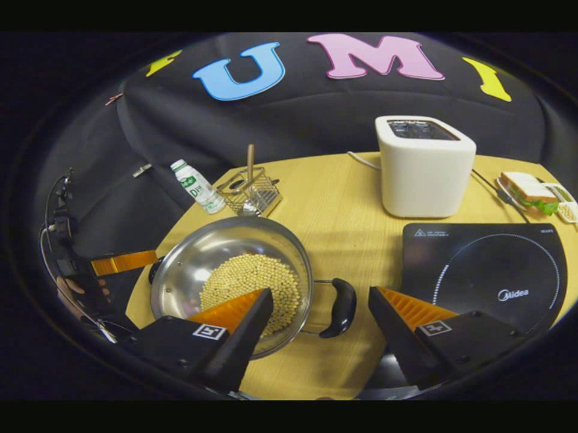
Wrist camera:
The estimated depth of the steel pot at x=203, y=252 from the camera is 317mm.
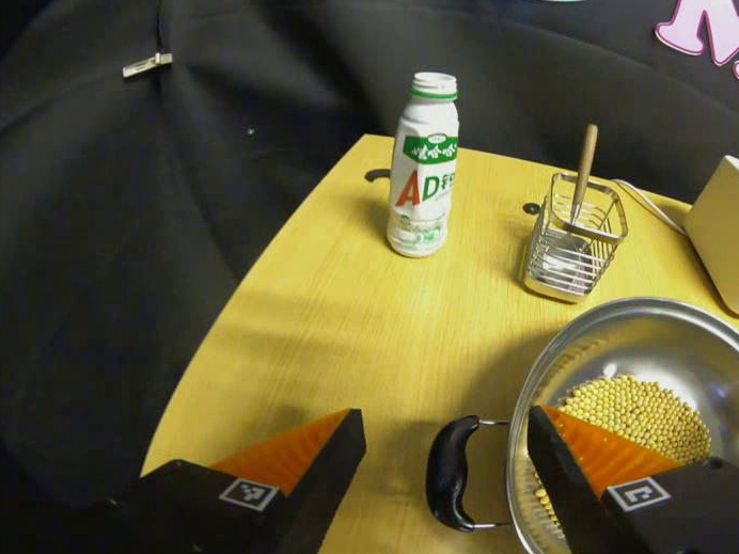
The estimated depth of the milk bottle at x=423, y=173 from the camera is 274mm.
